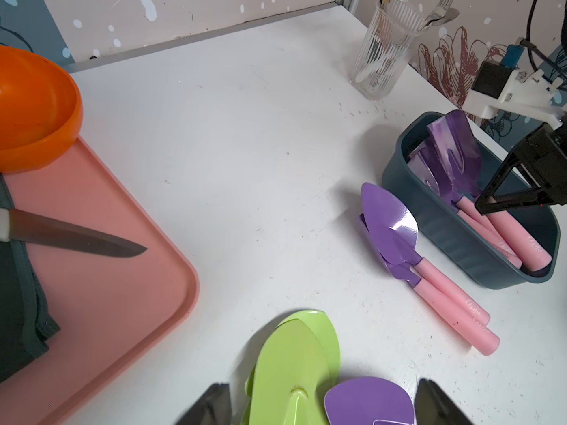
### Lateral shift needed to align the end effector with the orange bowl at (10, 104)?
Left: 27.6 cm.

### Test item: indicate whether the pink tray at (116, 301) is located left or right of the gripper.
Left.

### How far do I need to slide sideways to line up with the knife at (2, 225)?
Left: 25.2 cm.

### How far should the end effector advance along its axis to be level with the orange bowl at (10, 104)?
20.2 cm.

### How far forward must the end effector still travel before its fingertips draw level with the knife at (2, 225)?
13.2 cm.

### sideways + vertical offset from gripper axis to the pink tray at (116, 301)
Left: 17.2 cm, then down: 5.8 cm.

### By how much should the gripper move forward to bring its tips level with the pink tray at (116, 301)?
11.7 cm.

